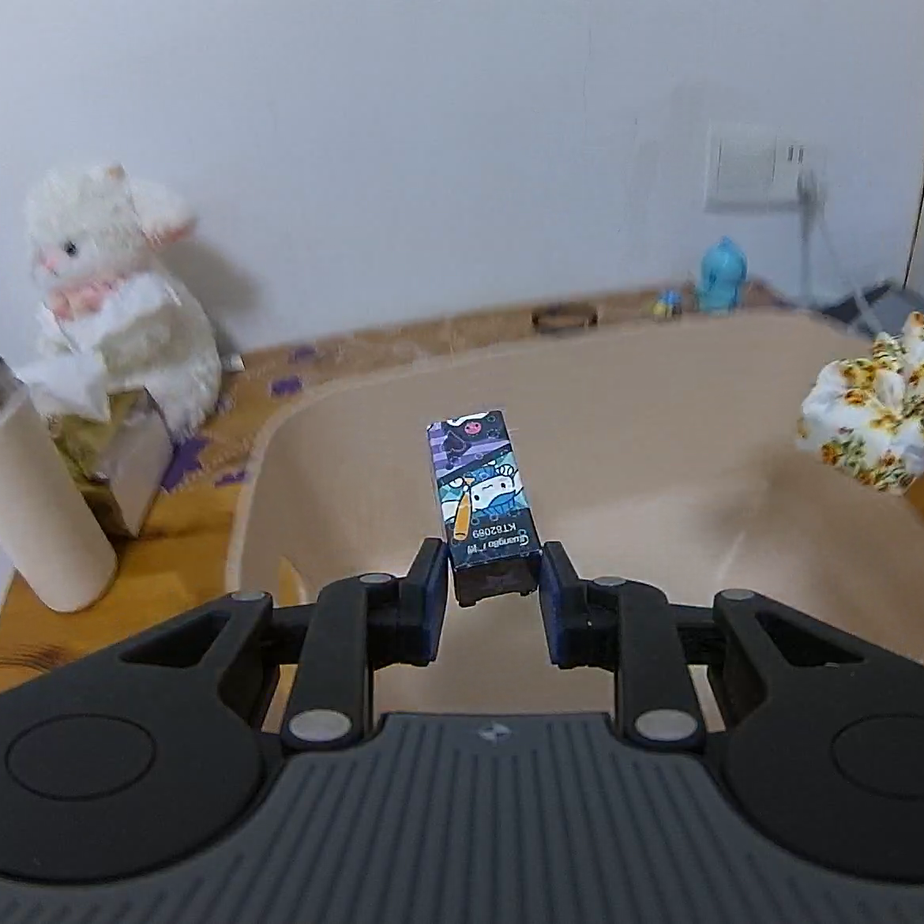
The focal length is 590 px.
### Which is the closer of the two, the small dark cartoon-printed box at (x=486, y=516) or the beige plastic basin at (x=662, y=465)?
The small dark cartoon-printed box

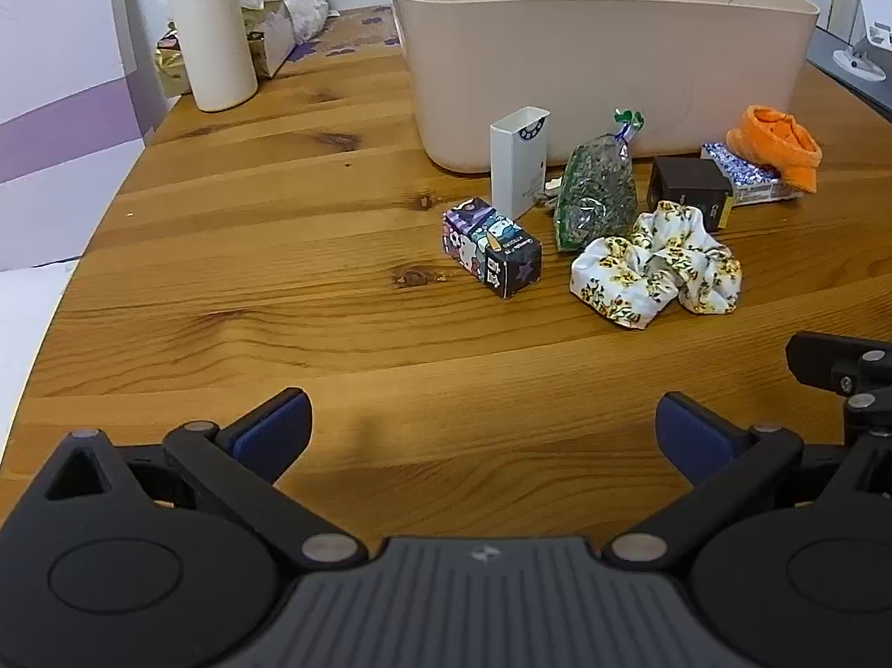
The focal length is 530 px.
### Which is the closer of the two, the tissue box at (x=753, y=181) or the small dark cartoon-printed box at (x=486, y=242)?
The small dark cartoon-printed box

